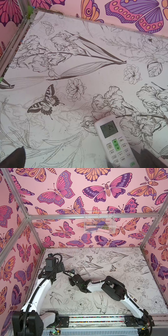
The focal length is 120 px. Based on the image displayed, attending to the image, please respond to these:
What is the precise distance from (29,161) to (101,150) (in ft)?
0.523

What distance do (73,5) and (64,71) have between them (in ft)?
0.816

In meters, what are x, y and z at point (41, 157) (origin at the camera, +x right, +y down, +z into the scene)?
(-0.094, 0.150, 0.250)

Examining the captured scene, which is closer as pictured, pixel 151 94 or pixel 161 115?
pixel 161 115

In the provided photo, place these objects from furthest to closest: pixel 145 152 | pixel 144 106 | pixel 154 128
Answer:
1. pixel 144 106
2. pixel 154 128
3. pixel 145 152

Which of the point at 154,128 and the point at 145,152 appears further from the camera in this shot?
the point at 154,128

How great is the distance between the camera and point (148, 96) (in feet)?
1.086

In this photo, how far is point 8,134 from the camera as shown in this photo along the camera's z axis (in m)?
0.263

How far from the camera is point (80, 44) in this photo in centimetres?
39.0

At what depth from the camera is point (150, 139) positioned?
0.285 metres

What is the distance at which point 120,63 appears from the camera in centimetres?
37.1

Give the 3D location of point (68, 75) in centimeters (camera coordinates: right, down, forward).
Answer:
(-4.5, -2.3, 33.9)

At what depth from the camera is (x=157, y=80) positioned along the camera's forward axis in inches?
13.99

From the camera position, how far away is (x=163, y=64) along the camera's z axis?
0.382 metres

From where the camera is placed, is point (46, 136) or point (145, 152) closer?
point (145, 152)

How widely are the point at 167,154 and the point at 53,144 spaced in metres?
0.267

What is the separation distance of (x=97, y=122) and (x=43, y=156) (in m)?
0.138

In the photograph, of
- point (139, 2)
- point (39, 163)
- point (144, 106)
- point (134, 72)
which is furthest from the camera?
point (139, 2)

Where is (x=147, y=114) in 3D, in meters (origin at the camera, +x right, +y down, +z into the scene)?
(0.167, 0.075, 0.310)

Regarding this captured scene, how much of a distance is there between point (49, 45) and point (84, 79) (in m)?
0.155

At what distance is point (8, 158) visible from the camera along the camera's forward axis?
78 millimetres

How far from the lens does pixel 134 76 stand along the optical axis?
355mm

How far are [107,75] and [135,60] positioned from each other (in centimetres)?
10.9
